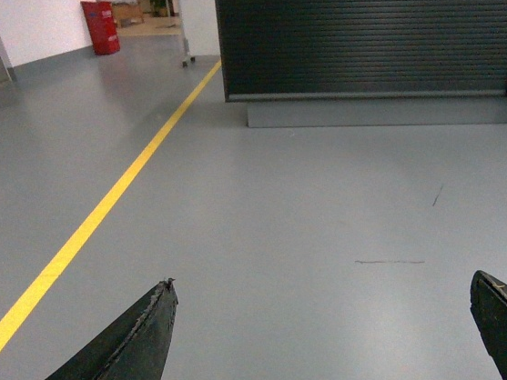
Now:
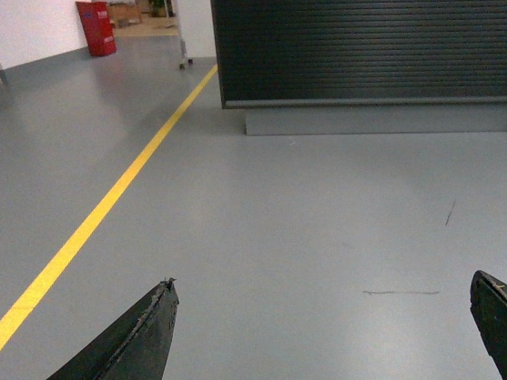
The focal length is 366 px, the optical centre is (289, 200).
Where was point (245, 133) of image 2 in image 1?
[247, 125]
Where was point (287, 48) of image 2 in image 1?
[287, 44]
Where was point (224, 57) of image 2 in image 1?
[228, 53]
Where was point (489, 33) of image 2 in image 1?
[477, 30]
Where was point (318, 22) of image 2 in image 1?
[316, 19]
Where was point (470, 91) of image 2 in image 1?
[460, 85]
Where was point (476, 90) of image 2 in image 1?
[466, 84]
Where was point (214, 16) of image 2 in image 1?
[218, 14]
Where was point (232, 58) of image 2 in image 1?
[235, 54]
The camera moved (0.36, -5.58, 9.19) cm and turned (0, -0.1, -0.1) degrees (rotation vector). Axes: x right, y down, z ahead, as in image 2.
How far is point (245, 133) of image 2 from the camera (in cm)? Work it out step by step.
Same point in image 1: (247, 125)
Lens distortion: small
Without the rotation = (247, 125) rotated by (0, 0.1, 0.1) degrees = (248, 125)
Disparity in y = 125 - 133 = -8 px, too small to triangulate
Estimated depth ~ 183.3 cm
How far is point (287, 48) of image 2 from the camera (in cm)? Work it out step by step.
Same point in image 1: (287, 44)
Lens distortion: small
Without the rotation = (287, 44) rotated by (0, 0.1, 0.1) degrees = (288, 44)
Disparity in y = 44 - 48 = -4 px, too small to triangulate
Estimated depth ~ 154.1 cm
